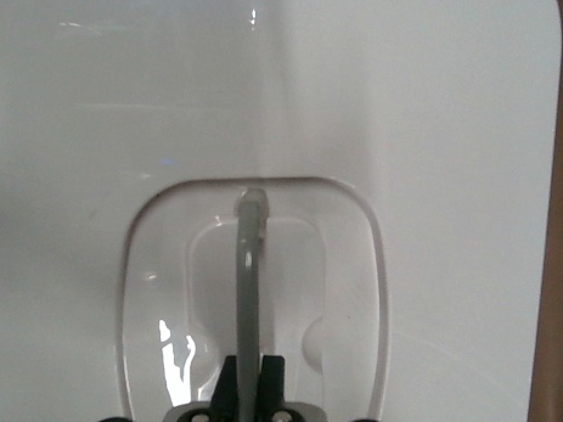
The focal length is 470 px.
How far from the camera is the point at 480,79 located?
0.159 m

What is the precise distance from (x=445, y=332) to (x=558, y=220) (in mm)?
375

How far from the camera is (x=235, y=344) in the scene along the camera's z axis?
16.4 centimetres

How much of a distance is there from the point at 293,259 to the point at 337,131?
46 millimetres

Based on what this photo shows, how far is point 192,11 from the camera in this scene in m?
0.147

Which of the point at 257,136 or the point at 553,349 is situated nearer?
the point at 257,136

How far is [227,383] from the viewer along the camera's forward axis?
0.458 feet

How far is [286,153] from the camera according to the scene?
160mm

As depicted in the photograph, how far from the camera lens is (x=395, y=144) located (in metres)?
0.162

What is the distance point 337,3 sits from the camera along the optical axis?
0.150 metres

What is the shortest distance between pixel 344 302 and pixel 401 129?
64mm

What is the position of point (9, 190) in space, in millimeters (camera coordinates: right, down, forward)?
(-90, -7, 156)

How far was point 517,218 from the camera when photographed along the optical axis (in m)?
0.169

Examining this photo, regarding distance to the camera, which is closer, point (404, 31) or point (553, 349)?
point (404, 31)

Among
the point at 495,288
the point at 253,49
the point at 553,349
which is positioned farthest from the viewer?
the point at 553,349

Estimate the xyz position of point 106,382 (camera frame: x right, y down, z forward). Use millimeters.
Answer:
(-64, 63, 171)

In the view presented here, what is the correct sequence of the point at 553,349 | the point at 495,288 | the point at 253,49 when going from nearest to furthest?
the point at 253,49 < the point at 495,288 < the point at 553,349

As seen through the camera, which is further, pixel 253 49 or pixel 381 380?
pixel 381 380

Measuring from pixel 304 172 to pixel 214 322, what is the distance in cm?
6.1

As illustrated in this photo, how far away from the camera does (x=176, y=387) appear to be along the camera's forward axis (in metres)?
0.169

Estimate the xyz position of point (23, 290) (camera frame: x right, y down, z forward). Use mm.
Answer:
(-91, 28, 164)

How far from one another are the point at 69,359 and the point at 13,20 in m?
0.116
